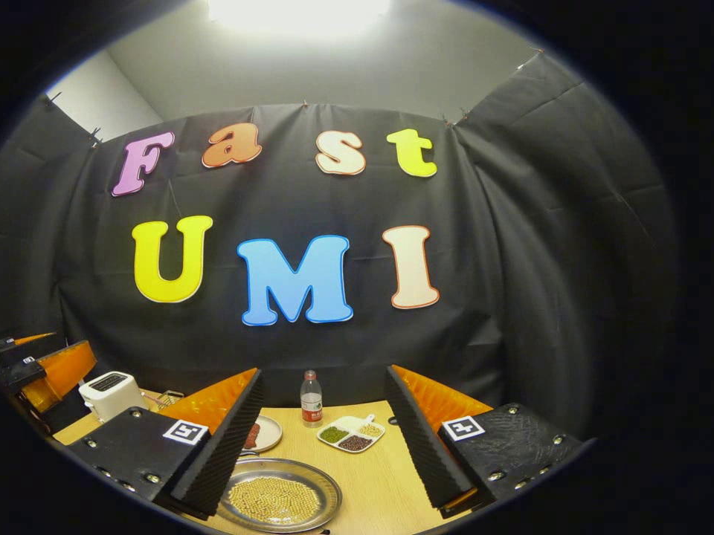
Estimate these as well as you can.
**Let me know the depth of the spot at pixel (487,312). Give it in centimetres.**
around 76.9 centimetres

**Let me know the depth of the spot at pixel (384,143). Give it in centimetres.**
around 84.9 centimetres

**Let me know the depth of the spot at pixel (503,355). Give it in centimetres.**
around 68.9 centimetres

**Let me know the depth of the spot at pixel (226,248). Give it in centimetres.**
around 66.1 centimetres

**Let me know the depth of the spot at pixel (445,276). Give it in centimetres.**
around 80.3 centimetres

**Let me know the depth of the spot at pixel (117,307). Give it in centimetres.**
around 49.4 centimetres

